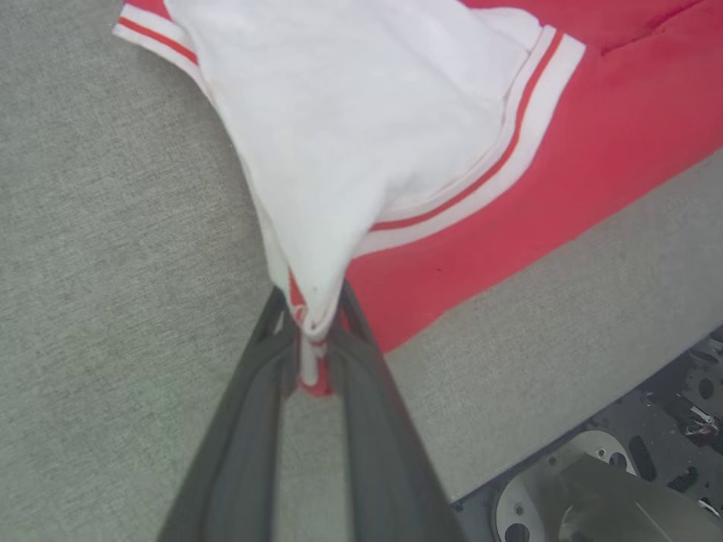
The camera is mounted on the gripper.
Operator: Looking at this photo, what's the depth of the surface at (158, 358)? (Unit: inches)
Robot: 5.7
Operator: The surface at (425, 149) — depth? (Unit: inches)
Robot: 5.4
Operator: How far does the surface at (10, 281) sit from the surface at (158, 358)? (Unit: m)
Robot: 0.068
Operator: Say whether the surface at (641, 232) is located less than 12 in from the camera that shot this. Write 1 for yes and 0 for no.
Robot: 1
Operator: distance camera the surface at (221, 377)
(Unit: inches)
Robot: 6.0
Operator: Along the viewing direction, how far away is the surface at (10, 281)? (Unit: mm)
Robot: 133
